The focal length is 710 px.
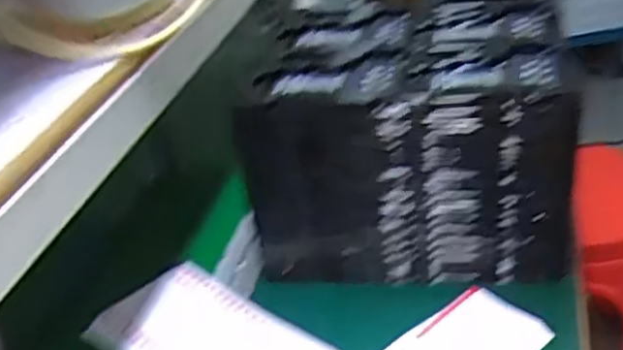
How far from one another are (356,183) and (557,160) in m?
0.164

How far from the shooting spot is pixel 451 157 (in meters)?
0.559

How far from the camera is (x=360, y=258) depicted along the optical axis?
62.9 centimetres

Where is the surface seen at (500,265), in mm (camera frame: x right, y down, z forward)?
(165, 78, 600)

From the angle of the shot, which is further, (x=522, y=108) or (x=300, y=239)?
(x=300, y=239)

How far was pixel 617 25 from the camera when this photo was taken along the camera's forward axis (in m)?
2.226

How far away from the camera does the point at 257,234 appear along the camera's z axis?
0.661 meters

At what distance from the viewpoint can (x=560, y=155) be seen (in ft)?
1.782

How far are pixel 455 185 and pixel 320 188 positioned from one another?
0.113 meters

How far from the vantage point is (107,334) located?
25.49 inches

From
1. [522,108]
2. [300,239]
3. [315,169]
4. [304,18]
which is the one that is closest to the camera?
[522,108]

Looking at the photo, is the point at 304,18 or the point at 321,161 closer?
the point at 321,161

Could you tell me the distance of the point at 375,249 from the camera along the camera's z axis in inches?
24.42

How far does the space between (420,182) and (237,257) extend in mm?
202

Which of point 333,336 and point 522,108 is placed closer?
point 522,108

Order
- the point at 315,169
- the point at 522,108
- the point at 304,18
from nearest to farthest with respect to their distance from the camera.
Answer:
1. the point at 522,108
2. the point at 315,169
3. the point at 304,18

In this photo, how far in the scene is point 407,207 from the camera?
1.941 ft

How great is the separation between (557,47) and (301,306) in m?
0.314

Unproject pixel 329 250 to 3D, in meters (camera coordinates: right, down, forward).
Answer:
(0.017, 0.068, 0.641)

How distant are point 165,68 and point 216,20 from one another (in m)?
0.074

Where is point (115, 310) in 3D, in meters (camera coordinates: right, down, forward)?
(-0.174, 0.124, 0.664)

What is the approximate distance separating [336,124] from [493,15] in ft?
0.727

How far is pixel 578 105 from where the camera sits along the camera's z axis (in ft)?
1.766
